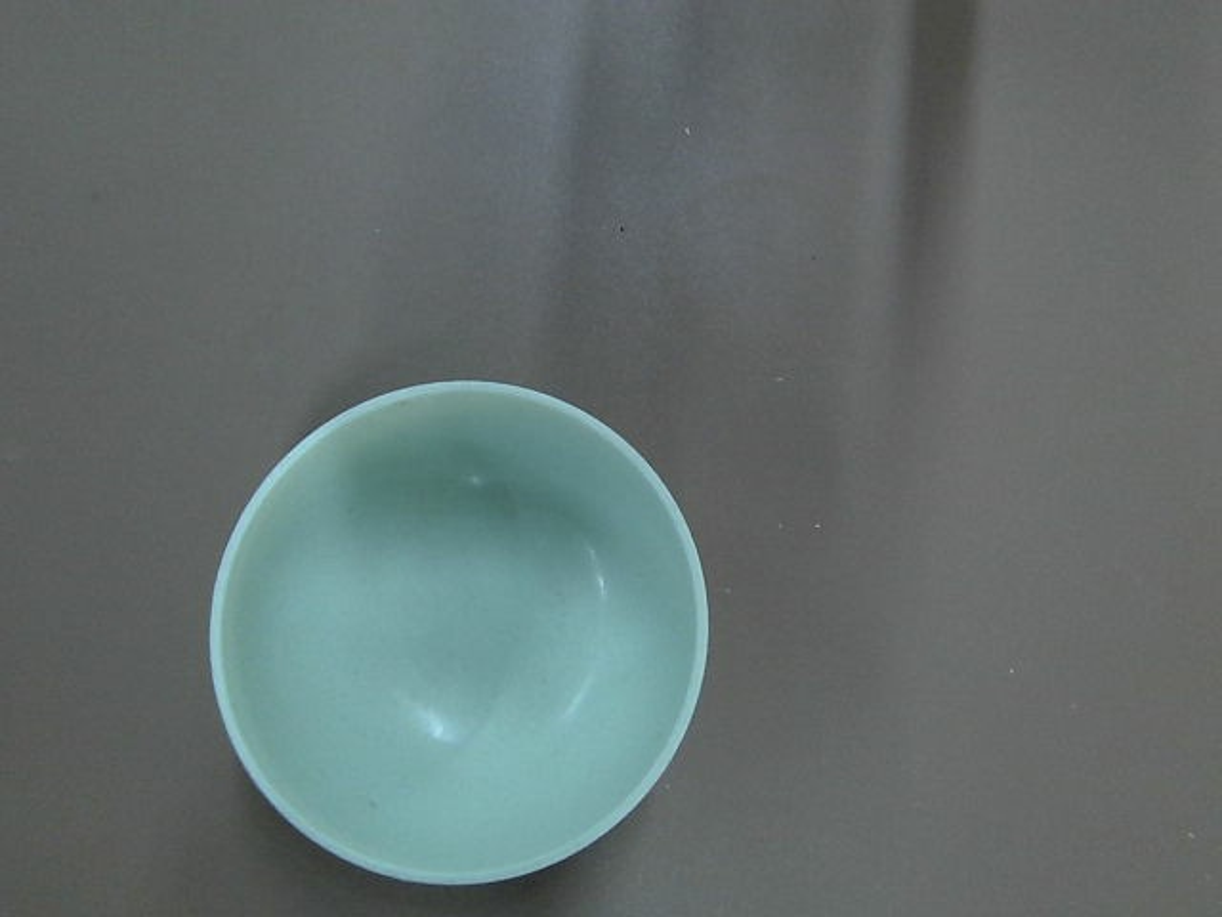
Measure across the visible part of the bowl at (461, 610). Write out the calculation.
Real size ≈ 13.5 cm
Opposite edges: (210, 633), (707, 633)
Size in pixels = 707 - 210 = 497 px
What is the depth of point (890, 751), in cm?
29.9
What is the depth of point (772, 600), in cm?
30.3
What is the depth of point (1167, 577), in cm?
31.2
